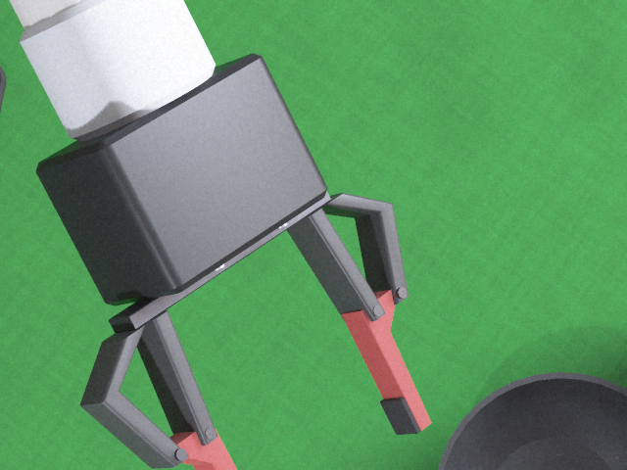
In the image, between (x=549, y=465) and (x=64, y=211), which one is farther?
(x=549, y=465)

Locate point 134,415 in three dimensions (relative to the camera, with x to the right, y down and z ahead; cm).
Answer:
(-6.4, 6.5, 67.5)

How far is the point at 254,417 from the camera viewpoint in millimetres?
952

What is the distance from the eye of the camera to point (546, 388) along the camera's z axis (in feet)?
3.04

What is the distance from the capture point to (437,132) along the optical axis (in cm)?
97.9

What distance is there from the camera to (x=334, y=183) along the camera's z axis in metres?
0.97

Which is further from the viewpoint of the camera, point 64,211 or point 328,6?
point 328,6

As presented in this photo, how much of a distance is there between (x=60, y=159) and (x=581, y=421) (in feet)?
1.19

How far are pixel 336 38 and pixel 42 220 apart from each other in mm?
181

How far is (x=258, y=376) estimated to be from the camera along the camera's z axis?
956mm

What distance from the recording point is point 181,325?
0.96 m

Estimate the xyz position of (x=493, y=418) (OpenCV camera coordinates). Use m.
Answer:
(0.089, 0.091, 0.930)

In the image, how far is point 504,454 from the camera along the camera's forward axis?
0.94m

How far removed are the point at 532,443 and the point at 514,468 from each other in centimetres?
1.6

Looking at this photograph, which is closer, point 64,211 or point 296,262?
point 64,211

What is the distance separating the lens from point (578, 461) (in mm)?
945

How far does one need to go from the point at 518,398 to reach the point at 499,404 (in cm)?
1.1

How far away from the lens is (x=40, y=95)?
98.1cm

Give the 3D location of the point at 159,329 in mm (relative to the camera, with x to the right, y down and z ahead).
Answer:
(-56, 35, 684)

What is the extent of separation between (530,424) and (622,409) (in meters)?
0.05

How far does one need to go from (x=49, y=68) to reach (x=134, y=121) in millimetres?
39
